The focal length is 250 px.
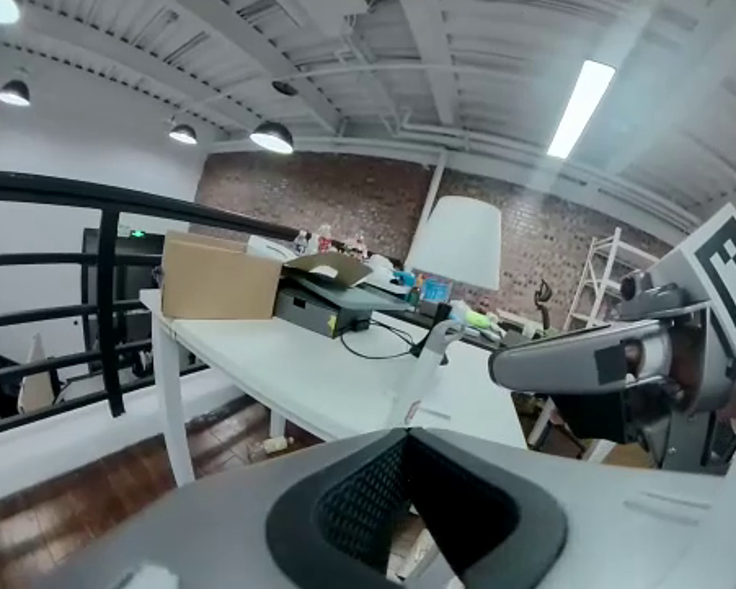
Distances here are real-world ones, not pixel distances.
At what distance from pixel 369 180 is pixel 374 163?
25.0cm

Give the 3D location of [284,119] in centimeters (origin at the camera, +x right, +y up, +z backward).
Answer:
(-149.6, 298.7, -372.0)

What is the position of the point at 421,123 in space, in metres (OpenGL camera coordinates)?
(0.642, 2.253, -2.810)

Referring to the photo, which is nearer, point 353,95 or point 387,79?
point 387,79

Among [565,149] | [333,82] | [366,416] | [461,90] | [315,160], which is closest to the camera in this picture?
[366,416]

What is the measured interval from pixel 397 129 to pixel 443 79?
3.520ft

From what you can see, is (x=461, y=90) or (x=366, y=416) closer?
(x=366, y=416)

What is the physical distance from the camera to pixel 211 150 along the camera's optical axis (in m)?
4.45

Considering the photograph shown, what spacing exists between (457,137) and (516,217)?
1186 mm

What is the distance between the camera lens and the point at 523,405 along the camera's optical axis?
1831 millimetres

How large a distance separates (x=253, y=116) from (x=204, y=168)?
6.564 feet

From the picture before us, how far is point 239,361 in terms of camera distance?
0.36m

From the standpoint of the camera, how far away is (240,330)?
44.3cm

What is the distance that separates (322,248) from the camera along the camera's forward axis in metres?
1.30

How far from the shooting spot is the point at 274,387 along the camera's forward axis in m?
0.33

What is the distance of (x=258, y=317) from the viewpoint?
502mm

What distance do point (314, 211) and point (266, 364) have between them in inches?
143.50

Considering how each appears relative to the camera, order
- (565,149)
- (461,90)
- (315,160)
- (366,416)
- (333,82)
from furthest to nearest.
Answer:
(315,160), (333,82), (461,90), (565,149), (366,416)

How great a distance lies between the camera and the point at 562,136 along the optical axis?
1.36 meters

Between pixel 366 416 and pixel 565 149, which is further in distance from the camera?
pixel 565 149

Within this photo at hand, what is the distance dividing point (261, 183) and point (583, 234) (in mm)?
4958

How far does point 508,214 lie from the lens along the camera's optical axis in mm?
2609

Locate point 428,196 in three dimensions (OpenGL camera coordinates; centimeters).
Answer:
(72.7, 122.9, -289.1)
